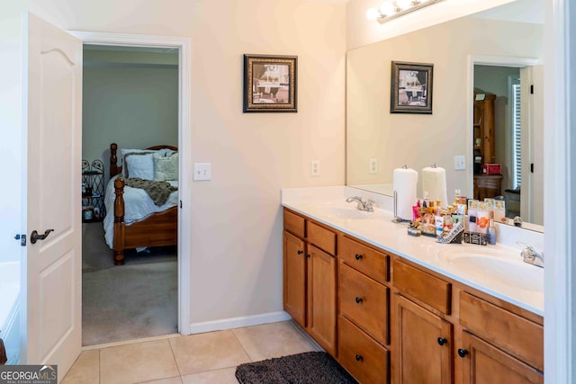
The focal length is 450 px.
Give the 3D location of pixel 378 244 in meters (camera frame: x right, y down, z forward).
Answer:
(0.42, 0.24, 2.10)

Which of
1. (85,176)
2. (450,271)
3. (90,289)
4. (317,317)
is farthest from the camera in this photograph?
(85,176)

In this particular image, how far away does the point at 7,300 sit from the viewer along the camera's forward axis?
2.23 metres

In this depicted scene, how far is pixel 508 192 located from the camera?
211 cm

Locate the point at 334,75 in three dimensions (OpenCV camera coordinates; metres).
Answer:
(0.34, -0.87, 3.37)

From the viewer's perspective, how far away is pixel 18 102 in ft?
8.79

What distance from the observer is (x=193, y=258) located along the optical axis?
3107 millimetres

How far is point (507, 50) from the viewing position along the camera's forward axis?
2.11 metres

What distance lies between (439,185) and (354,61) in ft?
4.11

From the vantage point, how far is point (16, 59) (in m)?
2.65

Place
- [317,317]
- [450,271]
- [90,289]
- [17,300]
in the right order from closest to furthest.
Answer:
[450,271], [17,300], [317,317], [90,289]

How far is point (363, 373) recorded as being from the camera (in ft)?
7.35

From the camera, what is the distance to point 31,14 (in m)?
2.14

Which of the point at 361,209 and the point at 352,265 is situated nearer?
the point at 352,265

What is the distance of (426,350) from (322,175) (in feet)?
5.93

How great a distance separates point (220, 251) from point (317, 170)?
92 cm

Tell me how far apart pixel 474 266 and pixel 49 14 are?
271cm

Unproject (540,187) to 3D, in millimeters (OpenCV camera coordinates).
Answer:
(1068, -19, 1920)

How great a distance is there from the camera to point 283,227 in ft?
10.8

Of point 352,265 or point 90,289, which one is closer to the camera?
point 352,265

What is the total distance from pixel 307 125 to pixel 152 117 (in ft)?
15.4

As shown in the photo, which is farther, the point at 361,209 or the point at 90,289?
the point at 90,289

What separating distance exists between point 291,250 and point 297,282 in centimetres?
23
